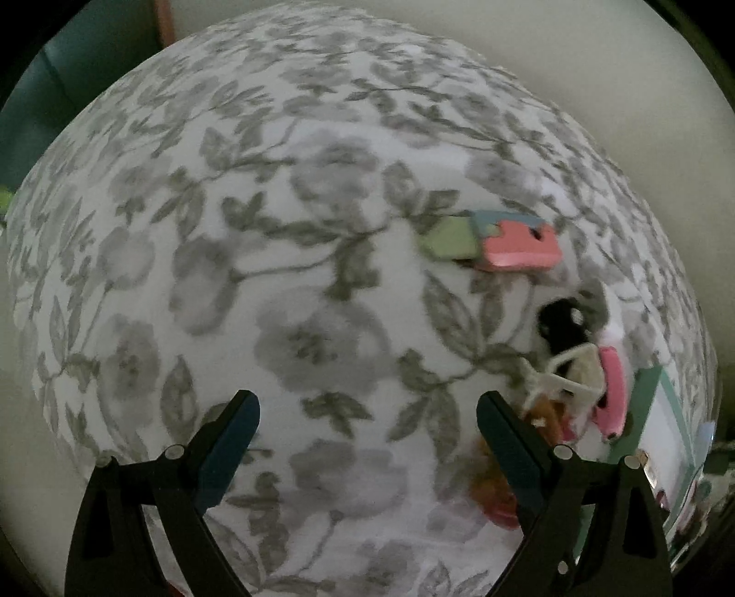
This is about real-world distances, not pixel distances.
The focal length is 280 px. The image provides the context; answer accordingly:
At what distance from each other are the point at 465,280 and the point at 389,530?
0.159 metres

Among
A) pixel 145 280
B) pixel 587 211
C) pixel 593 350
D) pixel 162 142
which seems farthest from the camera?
pixel 587 211

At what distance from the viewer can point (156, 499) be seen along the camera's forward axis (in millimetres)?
45

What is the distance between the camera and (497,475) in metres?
0.136

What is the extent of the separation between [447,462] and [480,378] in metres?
0.053

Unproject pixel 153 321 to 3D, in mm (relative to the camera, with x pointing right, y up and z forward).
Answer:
(-130, -4, 136)

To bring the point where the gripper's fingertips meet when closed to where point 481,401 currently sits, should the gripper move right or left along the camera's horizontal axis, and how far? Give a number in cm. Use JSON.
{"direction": "right", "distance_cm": 4.8}

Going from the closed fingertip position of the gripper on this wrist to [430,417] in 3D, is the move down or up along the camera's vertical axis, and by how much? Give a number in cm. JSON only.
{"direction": "down", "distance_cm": 2.2}

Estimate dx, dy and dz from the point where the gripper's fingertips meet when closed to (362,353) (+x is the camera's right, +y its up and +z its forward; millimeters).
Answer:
(-2, 15, 20)

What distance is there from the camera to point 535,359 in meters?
0.163

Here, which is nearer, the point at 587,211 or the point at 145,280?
the point at 145,280

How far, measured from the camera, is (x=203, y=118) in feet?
0.576

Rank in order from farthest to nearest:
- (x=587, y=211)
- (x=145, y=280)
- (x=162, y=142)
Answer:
1. (x=587, y=211)
2. (x=162, y=142)
3. (x=145, y=280)

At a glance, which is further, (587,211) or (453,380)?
(587,211)

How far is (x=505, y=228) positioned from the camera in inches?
6.27

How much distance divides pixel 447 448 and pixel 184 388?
0.503 feet

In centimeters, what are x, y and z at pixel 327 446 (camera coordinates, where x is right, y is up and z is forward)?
(-2.1, -6.9, 13.7)

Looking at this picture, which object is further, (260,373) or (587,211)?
(587,211)

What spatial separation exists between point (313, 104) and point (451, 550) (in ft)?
1.158

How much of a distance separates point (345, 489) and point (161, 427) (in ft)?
0.370

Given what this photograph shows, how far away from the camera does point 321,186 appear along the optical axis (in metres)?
0.169

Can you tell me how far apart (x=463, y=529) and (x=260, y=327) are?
0.574 feet

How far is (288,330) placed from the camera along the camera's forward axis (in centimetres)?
14.7

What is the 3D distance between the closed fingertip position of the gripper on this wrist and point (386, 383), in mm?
21

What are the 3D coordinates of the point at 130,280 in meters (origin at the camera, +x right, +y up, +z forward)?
(-0.158, 0.024, 0.139)

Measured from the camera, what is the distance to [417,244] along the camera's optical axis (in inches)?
6.64

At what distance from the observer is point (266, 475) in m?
0.128
